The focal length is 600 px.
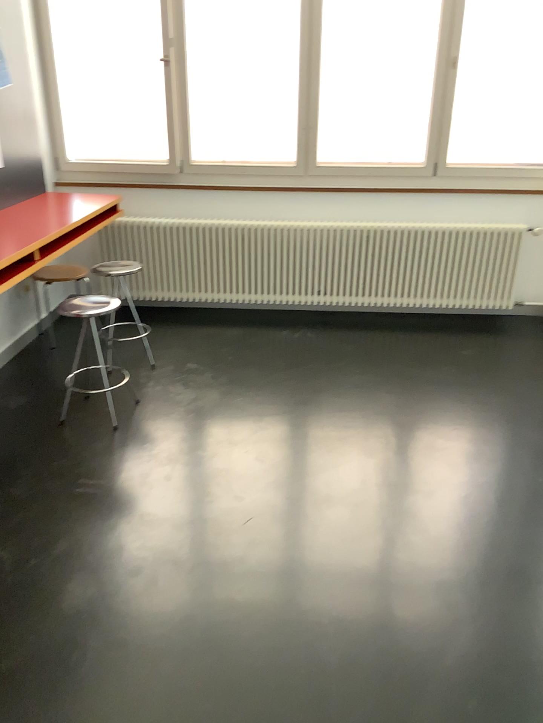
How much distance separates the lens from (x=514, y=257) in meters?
4.18

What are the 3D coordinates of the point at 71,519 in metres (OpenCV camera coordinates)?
(-0.77, 0.64, 2.33)

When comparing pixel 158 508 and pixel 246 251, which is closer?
pixel 158 508

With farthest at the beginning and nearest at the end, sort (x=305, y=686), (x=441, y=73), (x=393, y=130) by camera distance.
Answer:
(x=393, y=130) → (x=441, y=73) → (x=305, y=686)

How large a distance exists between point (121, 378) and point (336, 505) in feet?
5.23

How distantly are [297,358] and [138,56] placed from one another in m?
2.37

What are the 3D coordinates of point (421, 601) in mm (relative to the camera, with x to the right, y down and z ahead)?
(495, 814, 1970)

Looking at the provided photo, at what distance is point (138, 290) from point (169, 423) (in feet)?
5.86

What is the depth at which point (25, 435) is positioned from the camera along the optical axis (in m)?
2.91

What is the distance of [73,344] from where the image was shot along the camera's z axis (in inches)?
152

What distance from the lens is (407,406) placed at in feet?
10.4

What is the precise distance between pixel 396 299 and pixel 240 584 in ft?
9.29

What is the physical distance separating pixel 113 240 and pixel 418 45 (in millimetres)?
2483

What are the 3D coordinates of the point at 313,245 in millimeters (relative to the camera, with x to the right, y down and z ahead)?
(311, -770, 4285)

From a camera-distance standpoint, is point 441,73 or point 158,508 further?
point 441,73

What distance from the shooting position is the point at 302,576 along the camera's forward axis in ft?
6.80

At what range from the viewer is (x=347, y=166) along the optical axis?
13.9 ft

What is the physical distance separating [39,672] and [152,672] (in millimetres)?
323

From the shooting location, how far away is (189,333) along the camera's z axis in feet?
13.5

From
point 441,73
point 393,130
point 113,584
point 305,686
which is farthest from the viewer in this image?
point 393,130

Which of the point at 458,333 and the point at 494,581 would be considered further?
the point at 458,333

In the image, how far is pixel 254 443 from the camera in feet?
9.39

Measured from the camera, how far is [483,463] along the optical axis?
2.72 metres
